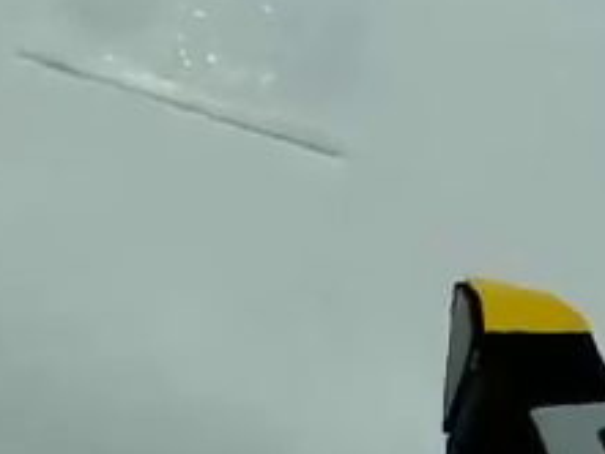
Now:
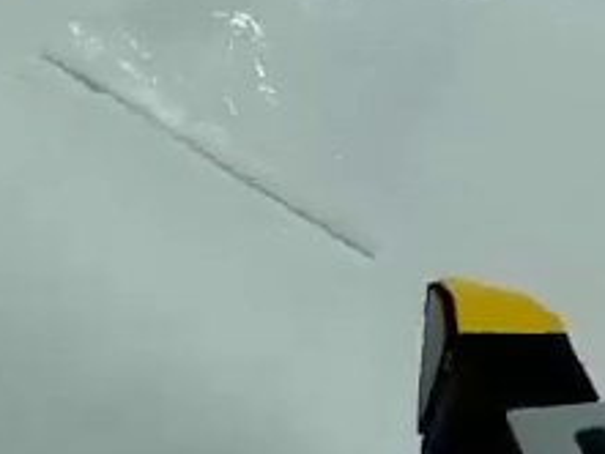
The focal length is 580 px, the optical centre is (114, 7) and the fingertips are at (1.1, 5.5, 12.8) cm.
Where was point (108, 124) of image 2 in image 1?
[84, 95]
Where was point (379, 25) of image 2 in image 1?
out of view
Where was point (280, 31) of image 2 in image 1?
[213, 3]
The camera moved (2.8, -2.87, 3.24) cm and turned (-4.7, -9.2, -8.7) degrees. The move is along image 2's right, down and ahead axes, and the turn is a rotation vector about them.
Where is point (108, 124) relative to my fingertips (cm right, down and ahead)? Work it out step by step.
In image 1: (84, 95)
Lens distortion: small
Corrected for the turn = (84, 95) rotated by (4.7, 9.2, 8.7) degrees = (168, 49)
Parallax in y = 49 − 124 = -75 px
Pixels from centre = 49 − 7 = 42 px
Depth = (focal length × move down − pixels from centre × move ahead) / parallax = (580 × (-2.87) − 42 × 3.24) / (-75) = (-1664.6 − 136.08) / (-75) = -1800.68 / (-75) = 24.0 cm
Right of the camera = (x − centre x) × depth / focal length = (108 − 114) × 24.0 / 580 = -0.2 cm
Down from the camera = (y − centre y) × depth / focal length = (124 − 7) × 24.0 / 580 = 4.8 cm
Offset = (right, down, depth) − fingertips = (-0.2, 4.8, 24.0) − (1.1, 5.5, 12.8) = (-1.3, -0.7, 11.2) cm
Between the fingers? no
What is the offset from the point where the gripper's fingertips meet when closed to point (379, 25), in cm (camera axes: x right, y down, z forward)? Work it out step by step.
In image 1: out of view, so can't triangulate
Estimated depth ≈ 29.6 cm
Right of the camera ≈ 14.6 cm
Down from the camera ≈ 1.0 cm
Offset = (right, down, depth) − fingertips = (14.6, 1.0, 29.6) − (1.1, 5.5, 12.8) = (13.5, -4.5, 16.8) cm
Between the fingers? no
